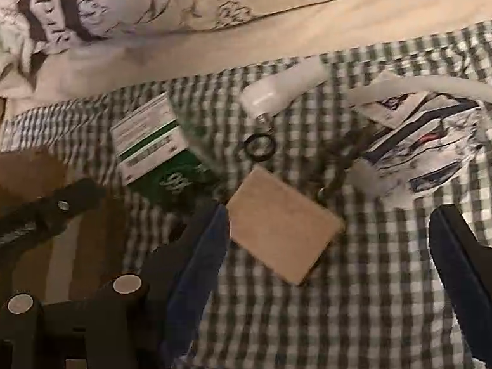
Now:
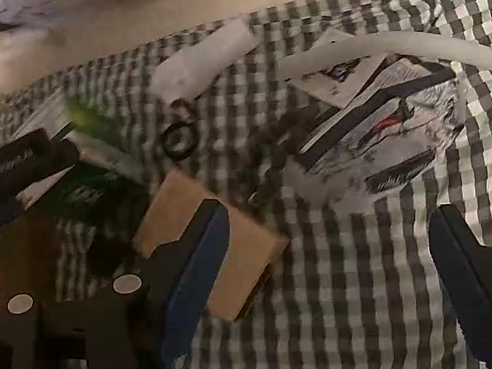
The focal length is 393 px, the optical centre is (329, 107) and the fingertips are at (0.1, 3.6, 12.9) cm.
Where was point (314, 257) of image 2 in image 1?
[365, 240]
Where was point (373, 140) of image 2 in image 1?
[417, 150]
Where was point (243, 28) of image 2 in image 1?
[316, 65]
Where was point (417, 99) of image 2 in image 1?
[452, 120]
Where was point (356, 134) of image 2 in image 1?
[408, 142]
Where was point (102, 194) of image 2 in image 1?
[189, 184]
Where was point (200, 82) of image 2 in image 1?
[281, 103]
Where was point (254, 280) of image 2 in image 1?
[316, 256]
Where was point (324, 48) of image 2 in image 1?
[380, 85]
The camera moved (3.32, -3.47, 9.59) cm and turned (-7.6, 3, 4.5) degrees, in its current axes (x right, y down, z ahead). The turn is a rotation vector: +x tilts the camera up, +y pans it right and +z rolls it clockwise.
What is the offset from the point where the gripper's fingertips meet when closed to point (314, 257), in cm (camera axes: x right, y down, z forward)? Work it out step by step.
Match in image 1: (365, 240)
Lens distortion: small
Corrected for the turn = (365, 240) rotated by (7.6, -3, -4.5) degrees = (351, 181)
Parallax in y = 181 - 257 = -76 px
Pixels from centre = 181 - 107 = 74 px
Depth = (focal length · move down - pixels from centre · move ahead) / parallax = (393 · (-3.47) - 74 · 9.59) / (-76) = (-1363.71 - 709.66) / (-76) = -2073.37 / (-76) = 27.3 cm
Right of the camera ≈ -1.1 cm
Down from the camera ≈ 11.0 cm
From the fingertips = (right, down, depth) - fingertips = (-1.1, 11.0, 27.3) - (0.1, 3.6, 12.9) = (-1.2, 7.4, 14.4) cm
Would the fingertips close on that exact spot? no
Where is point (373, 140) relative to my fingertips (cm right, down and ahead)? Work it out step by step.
Match in image 1: (417, 150)
Lens distortion: small
Corrected for the turn = (417, 150) rotated by (7.6, -3, -4.5) degrees = (396, 91)
Parallax in y = 91 - 140 = -49 px
Pixels from centre = 91 - 107 = -16 px
Depth = (focal length · move down - pixels from centre · move ahead) / parallax = (393 · (-3.47) - (-16) · 9.59) / (-49) = (-1363.71 - (-153.44)) / (-49) = -1210.27 / (-49) = 24.7 cm
Right of the camera = (x - centre x) · depth / focal length = (373 - 329) · 24.7 / 393 = 2.8 cm
Down from the camera = (y - centre y) · depth / focal length = (140 - 107) · 24.7 / 393 = 2.1 cm
From the fingertips = (right, down, depth) - fingertips = (2.8, 2.1, 24.7) - (0.1, 3.6, 12.9) = (2.7, -1.5, 11.8) cm
Would the fingertips close on that exact spot? no
